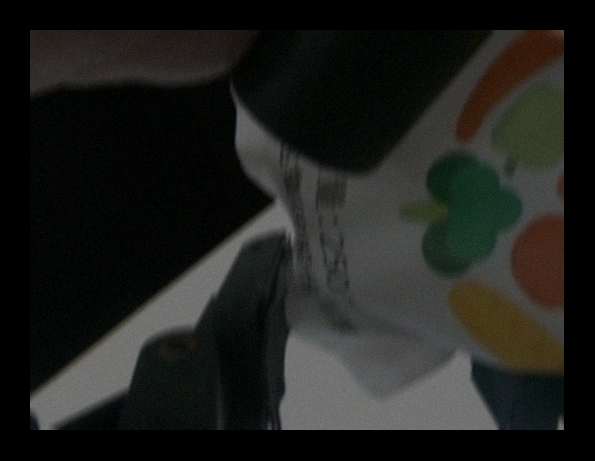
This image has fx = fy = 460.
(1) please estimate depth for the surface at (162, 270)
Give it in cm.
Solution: 106
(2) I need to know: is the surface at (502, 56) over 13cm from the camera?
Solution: Nope.
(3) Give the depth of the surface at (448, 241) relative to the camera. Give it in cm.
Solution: 7
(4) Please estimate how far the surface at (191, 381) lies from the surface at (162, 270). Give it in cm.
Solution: 103
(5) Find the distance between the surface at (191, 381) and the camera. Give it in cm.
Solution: 7
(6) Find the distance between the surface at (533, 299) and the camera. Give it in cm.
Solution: 6
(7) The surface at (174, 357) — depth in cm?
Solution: 7
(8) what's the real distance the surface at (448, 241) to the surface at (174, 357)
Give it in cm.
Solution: 5
